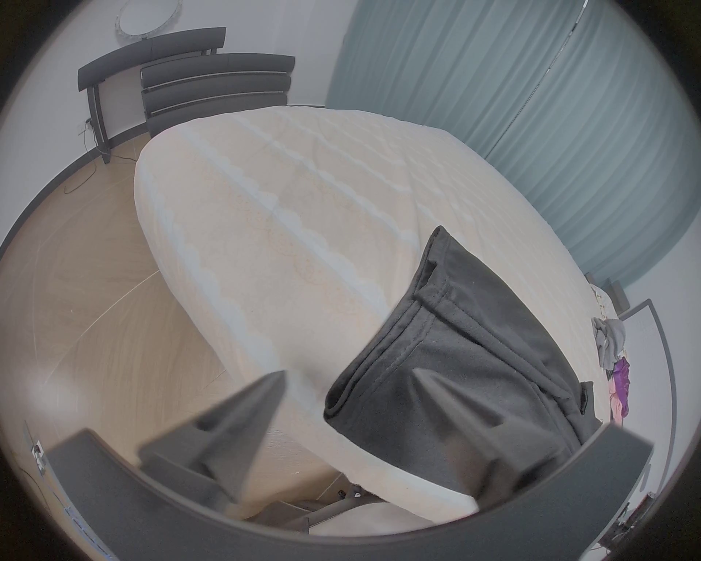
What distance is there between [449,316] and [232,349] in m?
0.166

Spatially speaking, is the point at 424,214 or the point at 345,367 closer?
the point at 345,367

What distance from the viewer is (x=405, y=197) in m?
0.218

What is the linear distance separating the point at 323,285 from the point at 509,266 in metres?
0.288

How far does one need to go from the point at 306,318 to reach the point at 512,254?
0.354 meters

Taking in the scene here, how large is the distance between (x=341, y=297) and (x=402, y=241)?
0.285 feet

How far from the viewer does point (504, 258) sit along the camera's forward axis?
246mm

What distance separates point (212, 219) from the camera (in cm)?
12.2

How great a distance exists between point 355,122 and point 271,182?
0.327 meters

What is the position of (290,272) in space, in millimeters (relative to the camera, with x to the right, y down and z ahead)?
(-39, -6, 122)

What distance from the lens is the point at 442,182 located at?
0.307m

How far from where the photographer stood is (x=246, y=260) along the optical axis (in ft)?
0.380

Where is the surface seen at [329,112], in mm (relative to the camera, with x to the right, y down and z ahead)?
(-45, -368, 328)

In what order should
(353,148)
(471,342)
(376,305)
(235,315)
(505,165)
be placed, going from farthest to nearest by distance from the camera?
1. (505,165)
2. (353,148)
3. (471,342)
4. (376,305)
5. (235,315)

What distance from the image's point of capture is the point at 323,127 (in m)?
0.270

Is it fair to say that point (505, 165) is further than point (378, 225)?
Yes

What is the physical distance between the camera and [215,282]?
0.104 metres

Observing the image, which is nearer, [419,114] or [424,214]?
[424,214]

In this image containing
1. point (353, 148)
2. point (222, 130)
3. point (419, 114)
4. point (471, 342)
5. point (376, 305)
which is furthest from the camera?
point (419, 114)

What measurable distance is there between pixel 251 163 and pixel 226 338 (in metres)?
0.175

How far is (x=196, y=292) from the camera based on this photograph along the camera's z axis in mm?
102

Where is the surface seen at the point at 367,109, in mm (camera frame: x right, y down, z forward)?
(174, -1716, 1489)

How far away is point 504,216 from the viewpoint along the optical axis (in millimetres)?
360
